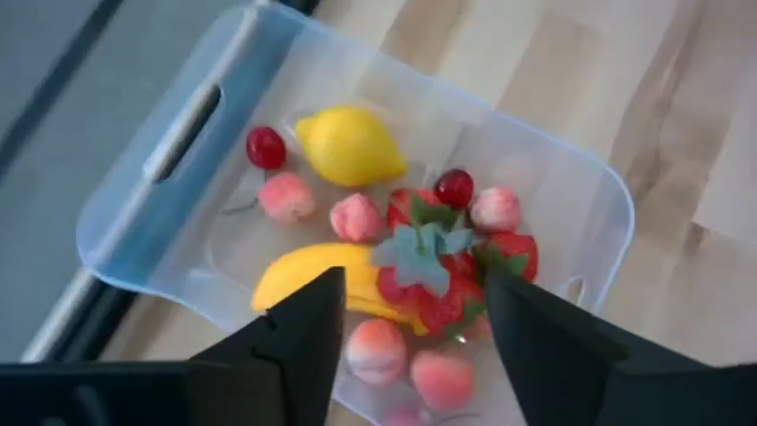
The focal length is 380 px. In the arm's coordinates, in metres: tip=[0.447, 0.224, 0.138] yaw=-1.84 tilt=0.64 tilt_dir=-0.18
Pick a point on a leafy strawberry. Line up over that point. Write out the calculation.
Leafy strawberry: pixel (428, 271)
Spot straight below the gripper: (414, 303)
Error right in the image ≈ 0.007 m
Error up in the image ≈ 0.013 m
Image right, in the arm's axes = (cos(yaw), sin(yaw)) = (cos(-1.84), sin(-1.84)) = (-0.266, -0.964)
Image up, in the arm's axes = (-sin(yaw), cos(yaw)) = (0.964, -0.266)
Move = error right · image right + error up · image up = 0.007 · (-0.266, -0.964) + 0.013 · (0.964, -0.266) = (0.011, -0.010) m
New position = tip + move = (0.447, 0.224) + (0.011, -0.010) = (0.458, 0.214) m
Length of the move = √(0.011² + (-0.010)²) = 0.015 m
Already lined up (within 0.02 m)? 0.015 < 0.02, so yes
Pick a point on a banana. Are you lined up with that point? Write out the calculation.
Banana: pixel (302, 272)
Spot straight below the gripper: (414, 303)
Error right in the image ≈ -0.056 m
Error up in the image ≈ 0.016 m
Image right, in the arm's axes = (cos(yaw), sin(yaw)) = (cos(-1.84), sin(-1.84)) = (-0.266, -0.964)
Image up, in the arm's axes = (-sin(yaw), cos(yaw)) = (0.964, -0.266)
Move = error right · image right + error up · image up = -0.056 · (-0.266, -0.964) + 0.016 · (0.964, -0.266) = (0.030, 0.050) m
New position = tip + move = (0.447, 0.224) + (0.030, 0.050) = (0.477, 0.274) m
Length of the move = √(0.030² + 0.050²) = 0.058 m
Lined up (within 0.02 m)? 0.058 ≥ 0.02, so no
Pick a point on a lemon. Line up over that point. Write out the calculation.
Lemon: pixel (349, 146)
Spot straight below the gripper: (414, 303)
Error right in the image ≈ -0.032 m
Error up in the image ≈ 0.081 m
Image right, in the arm's axes = (cos(yaw), sin(yaw)) = (cos(-1.84), sin(-1.84)) = (-0.266, -0.964)
Image up, in the arm's axes = (-sin(yaw), cos(yaw)) = (0.964, -0.266)
Move = error right · image right + error up · image up = -0.032 · (-0.266, -0.964) + 0.081 · (0.964, -0.266) = (0.087, 0.009) m
New position = tip + move = (0.447, 0.224) + (0.087, 0.009) = (0.534, 0.233) m
Length of the move = √(0.087² + 0.009²) = 0.087 m
Already lined up (within 0.02 m)? 0.087 ≥ 0.02, so no
